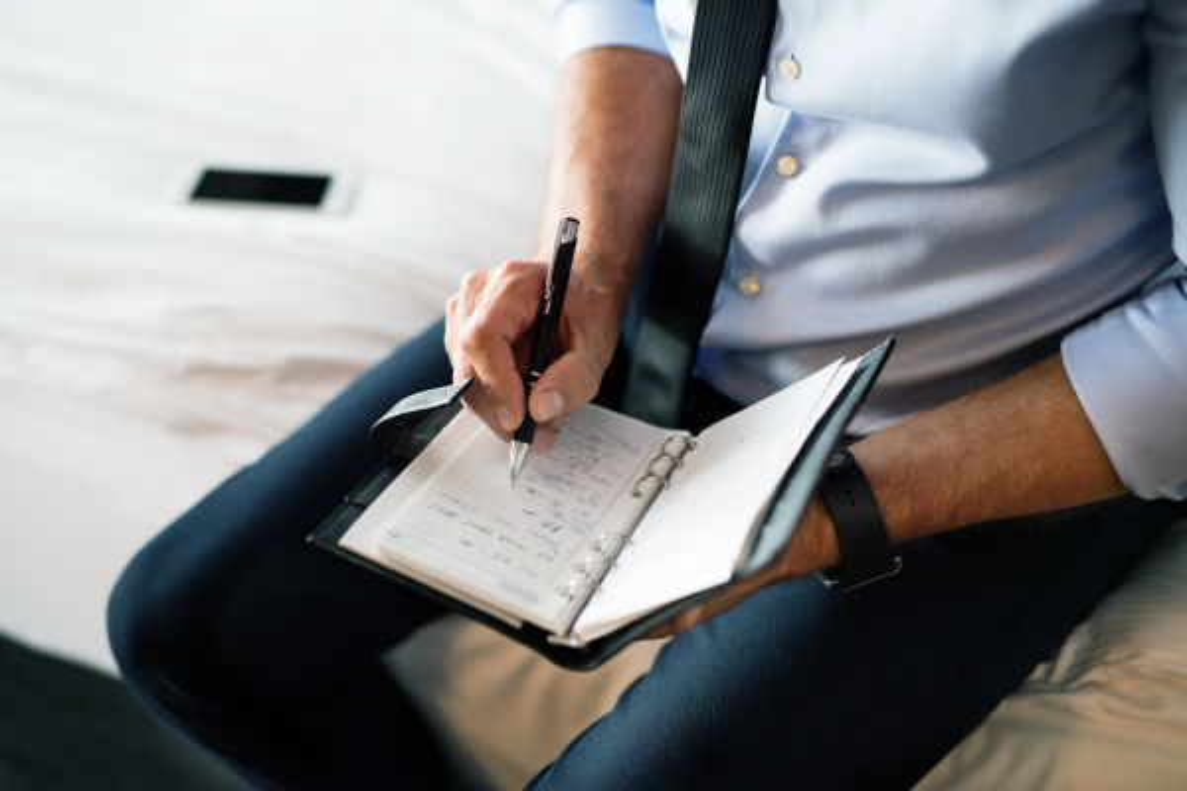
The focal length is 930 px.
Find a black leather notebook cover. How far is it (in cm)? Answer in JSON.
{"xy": [590, 655], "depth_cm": 38.9}
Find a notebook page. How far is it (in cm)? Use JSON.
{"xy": [519, 517], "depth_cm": 43.0}
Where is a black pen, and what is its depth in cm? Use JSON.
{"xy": [545, 335], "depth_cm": 46.3}
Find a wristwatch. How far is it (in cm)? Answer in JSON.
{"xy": [855, 527], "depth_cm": 44.3}
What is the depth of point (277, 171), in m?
0.811
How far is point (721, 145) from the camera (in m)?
0.497
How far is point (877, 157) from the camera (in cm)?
45.8
